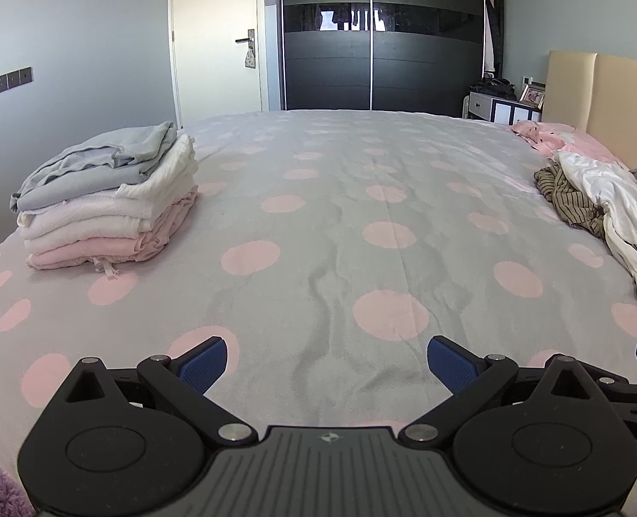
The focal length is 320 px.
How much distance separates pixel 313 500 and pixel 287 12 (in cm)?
278.4

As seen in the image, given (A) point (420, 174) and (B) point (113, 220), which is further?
(A) point (420, 174)

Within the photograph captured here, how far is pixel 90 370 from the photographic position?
7.6 cm

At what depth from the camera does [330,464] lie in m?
0.051

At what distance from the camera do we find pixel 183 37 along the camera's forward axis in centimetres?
206.6

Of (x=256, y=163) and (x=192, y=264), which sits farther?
(x=256, y=163)

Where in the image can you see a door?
(216, 48)

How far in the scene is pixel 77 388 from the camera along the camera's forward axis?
0.068 m

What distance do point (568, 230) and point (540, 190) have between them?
17.7cm

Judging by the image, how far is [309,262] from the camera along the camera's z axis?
14.66 inches

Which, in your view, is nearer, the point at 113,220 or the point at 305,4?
the point at 113,220

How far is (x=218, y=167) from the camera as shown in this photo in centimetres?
71.1

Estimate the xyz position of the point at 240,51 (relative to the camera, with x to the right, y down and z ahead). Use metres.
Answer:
(-0.645, -1.673, 2.128)

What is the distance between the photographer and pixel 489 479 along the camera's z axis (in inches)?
1.60

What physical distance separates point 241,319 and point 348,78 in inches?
95.98

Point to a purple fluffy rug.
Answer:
[3,494]

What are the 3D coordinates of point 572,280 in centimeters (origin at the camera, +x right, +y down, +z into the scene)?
(33.9, 2.8, 32.7)

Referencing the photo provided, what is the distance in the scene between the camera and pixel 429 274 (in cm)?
35.1

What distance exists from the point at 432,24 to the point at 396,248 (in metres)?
2.439
